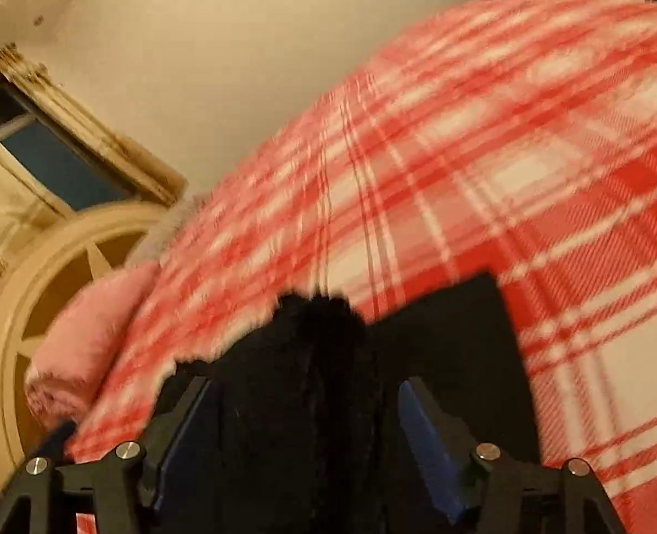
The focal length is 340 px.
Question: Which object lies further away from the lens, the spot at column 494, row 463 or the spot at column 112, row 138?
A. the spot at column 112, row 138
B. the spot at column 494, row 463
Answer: A. the spot at column 112, row 138

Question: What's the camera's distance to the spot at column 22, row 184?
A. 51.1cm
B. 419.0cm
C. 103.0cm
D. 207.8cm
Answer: C. 103.0cm

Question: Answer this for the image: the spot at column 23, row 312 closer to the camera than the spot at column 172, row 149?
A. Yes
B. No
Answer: A. Yes

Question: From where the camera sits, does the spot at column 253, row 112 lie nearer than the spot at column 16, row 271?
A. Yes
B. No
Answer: B. No

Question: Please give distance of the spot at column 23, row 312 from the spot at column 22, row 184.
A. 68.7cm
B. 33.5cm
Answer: A. 68.7cm

